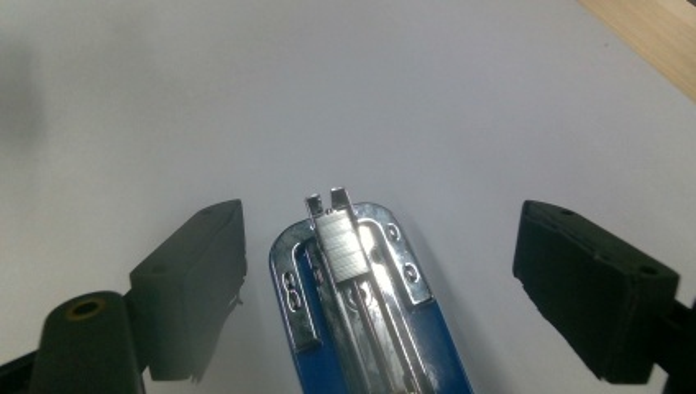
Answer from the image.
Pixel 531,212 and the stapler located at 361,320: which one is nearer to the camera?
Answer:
Pixel 531,212.
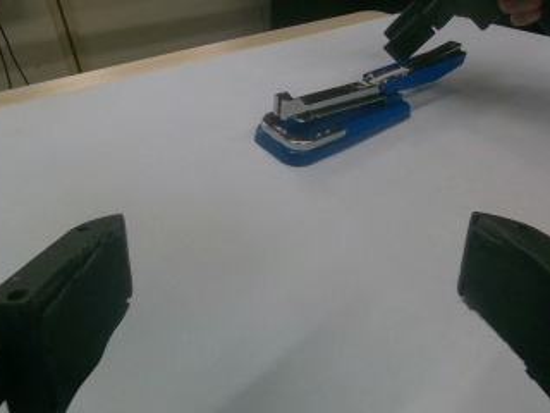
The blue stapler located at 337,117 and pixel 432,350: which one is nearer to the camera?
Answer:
Pixel 432,350.
